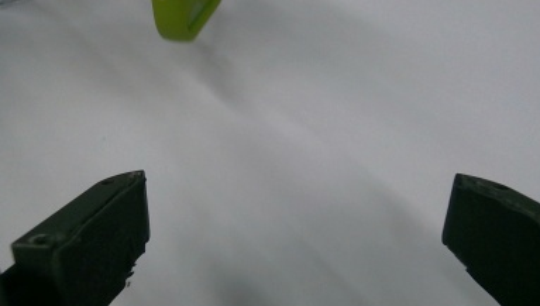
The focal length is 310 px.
[request] Does the camera see the surface at (305, 28) from a shorter distance than the surface at (216, 251)?
[reply] No.
[request] What distance is the surface at (116, 226) from the camera at? No need to be exact.
[reply] It's 0.07 metres away.
[request] Estimate how far from the lens the surface at (222, 100) is. No need to be exact.
[reply] The depth is 0.18 metres.
